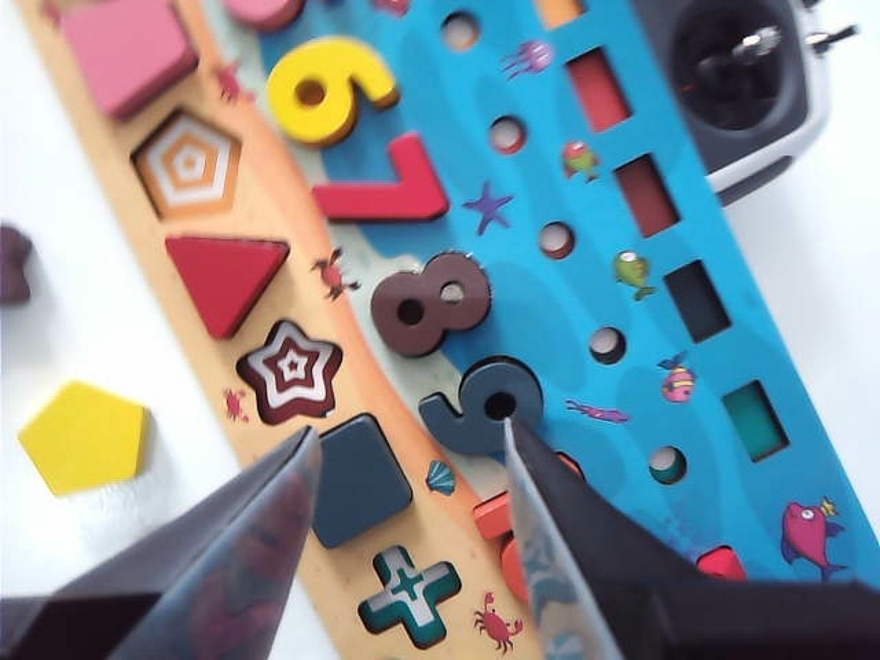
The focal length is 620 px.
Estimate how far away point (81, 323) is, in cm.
22.1
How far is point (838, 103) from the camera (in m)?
0.302
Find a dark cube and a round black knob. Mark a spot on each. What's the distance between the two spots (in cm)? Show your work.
Dark cube: at (362, 479), depth ≈ 21.5 cm
Round black knob: at (737, 70), depth ≈ 24.6 cm
Difference in the image plane ≈ 20.9 cm
Depth difference = 24.6 − 21.5 = 3.1 cm
Distance = √(difference in the image plane² + depth difference²) = √(20.9² + 3.1²) = 21.1 cm
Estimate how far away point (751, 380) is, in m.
0.224
